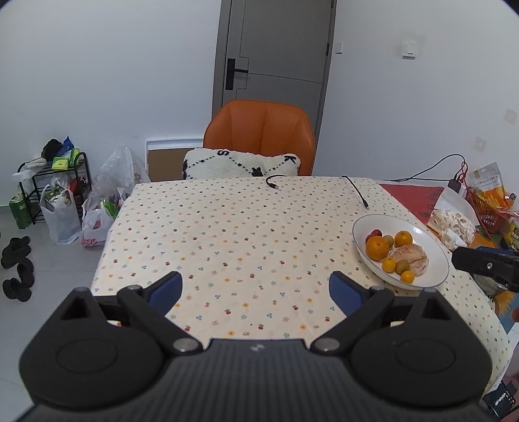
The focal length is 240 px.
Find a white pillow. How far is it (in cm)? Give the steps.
Location: (240, 164)
Opposite edges: (183, 164), (300, 161)
Size in pixels = √((300 − 183)² + (164 − 161)²) = 117 px
Real size ≈ 48.3 cm
Depth = focal length × real size ÷ size in pixels = 240 × 48.3 ÷ 117 = 99.1 cm
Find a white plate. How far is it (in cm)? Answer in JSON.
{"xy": [435, 256], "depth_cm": 37.7}
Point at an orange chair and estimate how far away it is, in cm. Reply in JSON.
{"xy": [259, 136], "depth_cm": 104.1}
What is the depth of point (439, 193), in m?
0.757
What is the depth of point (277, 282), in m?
0.344
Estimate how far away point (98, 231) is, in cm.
126.3
